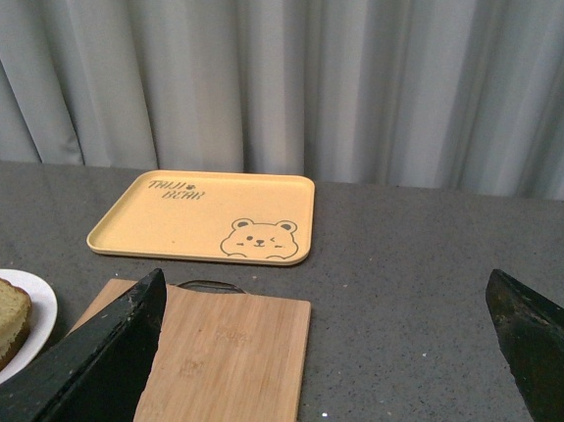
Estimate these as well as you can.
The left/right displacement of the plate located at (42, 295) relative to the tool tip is 279 mm to the left.
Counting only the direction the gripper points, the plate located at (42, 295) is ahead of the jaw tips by 238 mm.
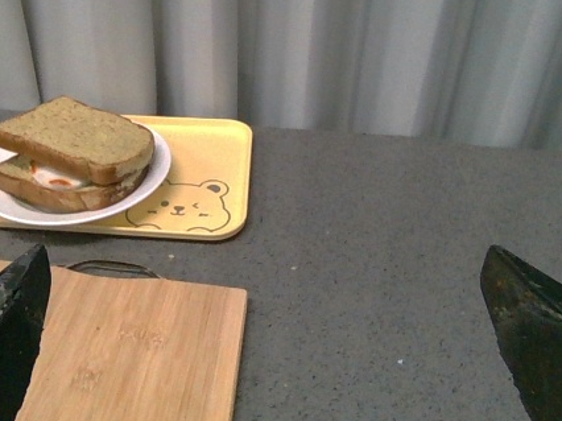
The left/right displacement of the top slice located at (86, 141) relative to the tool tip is 135 mm to the left.
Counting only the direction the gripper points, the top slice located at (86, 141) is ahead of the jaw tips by 378 mm.
